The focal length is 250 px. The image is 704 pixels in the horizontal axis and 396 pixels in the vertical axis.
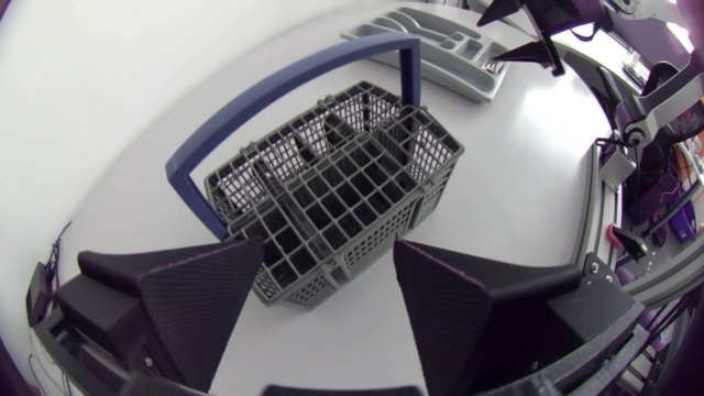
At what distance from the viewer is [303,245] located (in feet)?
0.595

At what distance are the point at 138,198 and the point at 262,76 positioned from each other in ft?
1.306

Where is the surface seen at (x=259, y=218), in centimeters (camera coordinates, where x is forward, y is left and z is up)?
(18.9, 6.5, -3.1)

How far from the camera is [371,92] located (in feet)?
0.890

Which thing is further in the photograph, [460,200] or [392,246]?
[460,200]

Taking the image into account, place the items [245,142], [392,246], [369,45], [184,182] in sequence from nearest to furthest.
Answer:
[184,182], [369,45], [392,246], [245,142]

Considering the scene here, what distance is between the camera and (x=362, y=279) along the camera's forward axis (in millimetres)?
272

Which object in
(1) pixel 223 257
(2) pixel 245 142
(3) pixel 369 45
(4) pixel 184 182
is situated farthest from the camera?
(2) pixel 245 142

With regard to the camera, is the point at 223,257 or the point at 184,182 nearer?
the point at 223,257

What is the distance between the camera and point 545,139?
0.350 m

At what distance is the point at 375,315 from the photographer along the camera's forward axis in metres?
0.247

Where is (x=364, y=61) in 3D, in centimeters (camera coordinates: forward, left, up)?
(52.4, -5.3, 27.0)

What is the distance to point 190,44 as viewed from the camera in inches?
19.70

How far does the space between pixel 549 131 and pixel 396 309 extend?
1.434 ft

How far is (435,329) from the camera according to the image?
0.198 ft

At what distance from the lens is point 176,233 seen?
33.2 centimetres

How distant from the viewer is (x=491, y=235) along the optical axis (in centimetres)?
27.7

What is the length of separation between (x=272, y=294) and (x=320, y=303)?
11.3cm

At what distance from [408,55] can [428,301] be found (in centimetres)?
18.6

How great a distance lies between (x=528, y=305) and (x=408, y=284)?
5.6cm

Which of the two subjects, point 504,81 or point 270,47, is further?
point 270,47

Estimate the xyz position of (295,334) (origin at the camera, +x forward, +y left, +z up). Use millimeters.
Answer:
(243, 53, -178)

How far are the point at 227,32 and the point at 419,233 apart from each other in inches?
27.22
